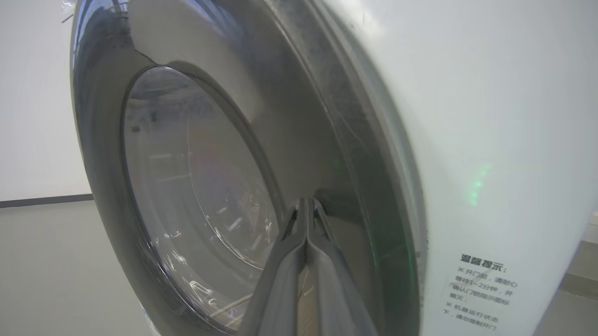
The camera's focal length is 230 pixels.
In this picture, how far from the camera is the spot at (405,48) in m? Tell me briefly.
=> Along the camera's viewing axis, the spot at (405,48) is 0.095 metres out.
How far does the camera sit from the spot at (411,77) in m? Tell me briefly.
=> The spot at (411,77) lies at roughly 0.095 metres from the camera.
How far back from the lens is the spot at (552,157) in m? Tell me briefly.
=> In this image, the depth of the spot at (552,157) is roughly 0.079 metres.
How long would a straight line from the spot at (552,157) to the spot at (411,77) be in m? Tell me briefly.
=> The Euclidean distance from the spot at (552,157) to the spot at (411,77) measures 0.059 metres.
